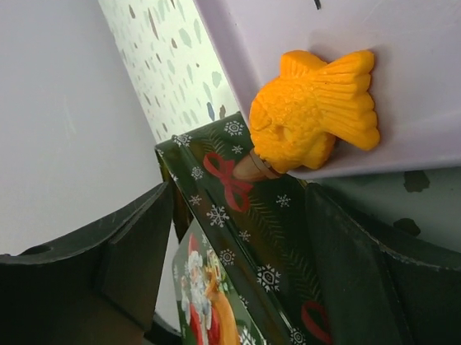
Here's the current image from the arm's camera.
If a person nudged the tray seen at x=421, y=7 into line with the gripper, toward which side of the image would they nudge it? Left.
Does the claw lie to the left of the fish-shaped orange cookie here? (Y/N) Y.
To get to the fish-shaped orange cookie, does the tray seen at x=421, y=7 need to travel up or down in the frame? Down.
